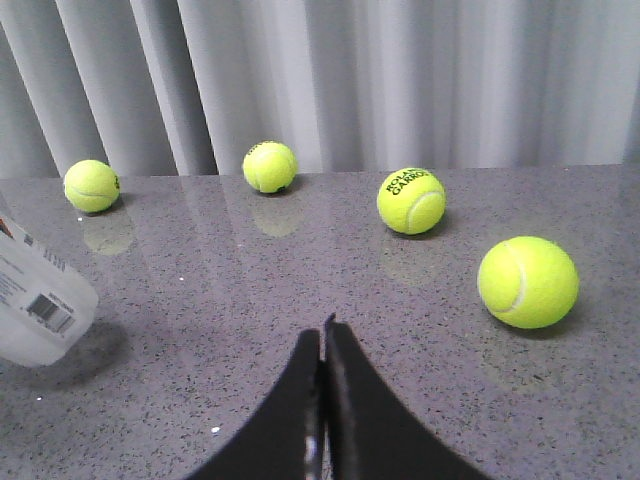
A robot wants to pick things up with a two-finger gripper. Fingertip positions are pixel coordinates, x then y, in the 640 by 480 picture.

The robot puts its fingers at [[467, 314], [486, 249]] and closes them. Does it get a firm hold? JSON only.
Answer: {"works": false, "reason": "slips"}

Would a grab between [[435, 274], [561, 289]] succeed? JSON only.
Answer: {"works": false, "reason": "finger_hits_object"}

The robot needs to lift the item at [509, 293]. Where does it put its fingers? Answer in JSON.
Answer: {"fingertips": [[467, 286], [590, 282]]}

